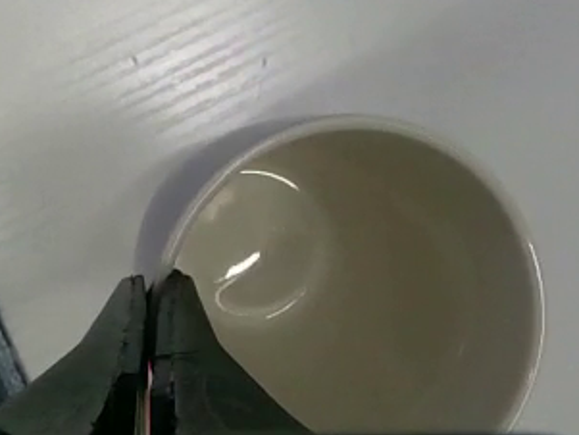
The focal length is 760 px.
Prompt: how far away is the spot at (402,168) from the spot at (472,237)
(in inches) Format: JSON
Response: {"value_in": 1}

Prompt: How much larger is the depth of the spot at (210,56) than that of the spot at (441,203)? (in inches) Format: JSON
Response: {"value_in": 2}

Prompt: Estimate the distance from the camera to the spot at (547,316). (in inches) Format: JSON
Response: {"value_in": 11}

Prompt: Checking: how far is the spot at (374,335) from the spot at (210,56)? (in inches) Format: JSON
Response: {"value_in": 4}

